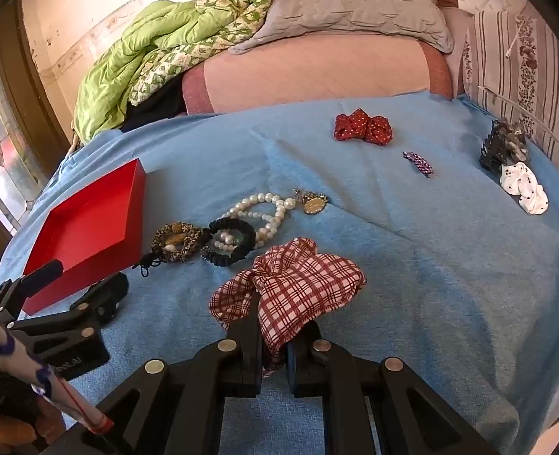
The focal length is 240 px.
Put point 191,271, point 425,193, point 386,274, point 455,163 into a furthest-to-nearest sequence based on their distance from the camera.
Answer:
1. point 455,163
2. point 425,193
3. point 191,271
4. point 386,274

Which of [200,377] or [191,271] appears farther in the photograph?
[191,271]

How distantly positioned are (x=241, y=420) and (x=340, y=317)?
0.314 feet

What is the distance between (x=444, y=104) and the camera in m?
0.429

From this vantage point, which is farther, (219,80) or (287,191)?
(219,80)

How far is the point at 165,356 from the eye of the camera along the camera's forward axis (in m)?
0.142

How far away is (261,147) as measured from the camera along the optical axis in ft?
1.175

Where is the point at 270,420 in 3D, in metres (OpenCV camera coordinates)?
(-0.004, 0.110, 0.101)

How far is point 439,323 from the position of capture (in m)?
0.126

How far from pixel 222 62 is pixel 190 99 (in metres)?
0.151

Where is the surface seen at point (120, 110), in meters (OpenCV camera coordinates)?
(-0.544, -0.415, 0.597)

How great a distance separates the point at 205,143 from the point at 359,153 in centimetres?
29.1

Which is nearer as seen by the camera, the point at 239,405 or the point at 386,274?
the point at 239,405

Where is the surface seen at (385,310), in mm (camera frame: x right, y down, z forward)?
(76, 58, 147)

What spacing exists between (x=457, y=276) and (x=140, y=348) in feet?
0.846

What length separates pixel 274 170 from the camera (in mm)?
304

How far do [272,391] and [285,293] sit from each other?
0.068m

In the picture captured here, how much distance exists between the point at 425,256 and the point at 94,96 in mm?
958

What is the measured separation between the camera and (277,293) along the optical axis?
9.7 cm

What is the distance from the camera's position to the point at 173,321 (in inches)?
6.48

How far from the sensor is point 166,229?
9.50 inches

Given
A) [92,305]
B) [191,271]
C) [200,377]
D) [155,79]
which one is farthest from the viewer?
[155,79]

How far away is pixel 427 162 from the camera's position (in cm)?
25.3
